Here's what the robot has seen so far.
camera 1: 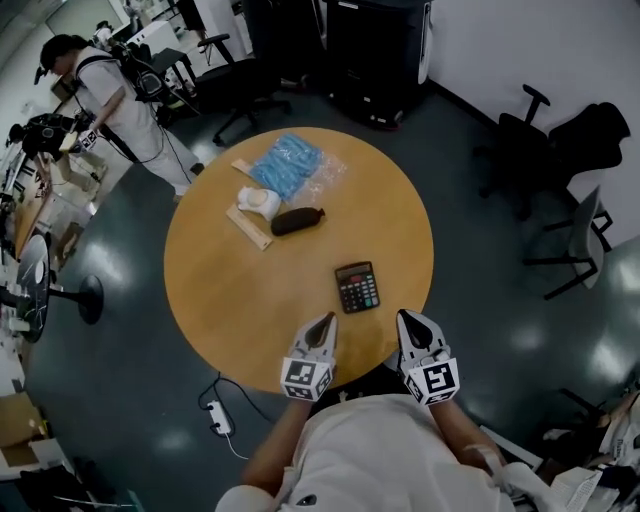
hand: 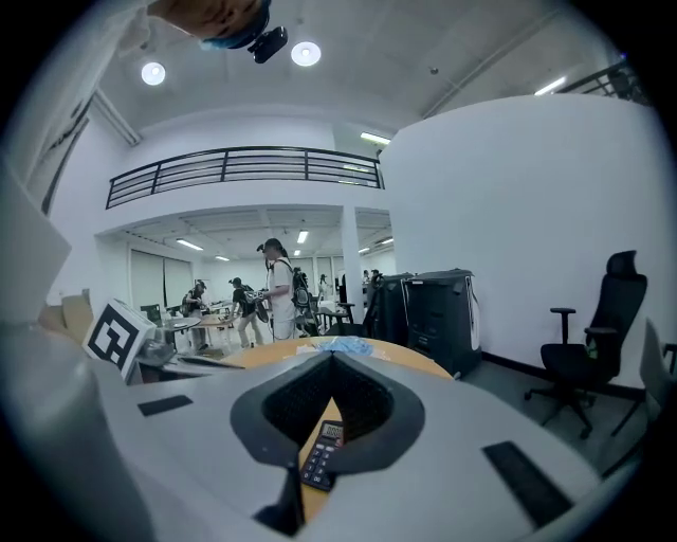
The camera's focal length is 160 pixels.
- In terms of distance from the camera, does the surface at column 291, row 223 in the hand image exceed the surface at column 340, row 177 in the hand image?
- Yes.
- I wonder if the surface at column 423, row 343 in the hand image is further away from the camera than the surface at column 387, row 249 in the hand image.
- No.
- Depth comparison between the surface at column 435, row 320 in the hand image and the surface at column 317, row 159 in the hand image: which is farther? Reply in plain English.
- As for the surface at column 435, row 320 in the hand image and the surface at column 317, row 159 in the hand image, the farther away is the surface at column 317, row 159 in the hand image.
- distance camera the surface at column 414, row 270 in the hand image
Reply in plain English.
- By my estimate, the surface at column 414, row 270 in the hand image is 2.28 metres from the camera.
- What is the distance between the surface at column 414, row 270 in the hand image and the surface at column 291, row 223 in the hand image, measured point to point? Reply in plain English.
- As the crow flies, the surface at column 414, row 270 in the hand image to the surface at column 291, row 223 in the hand image is 2.66 metres.
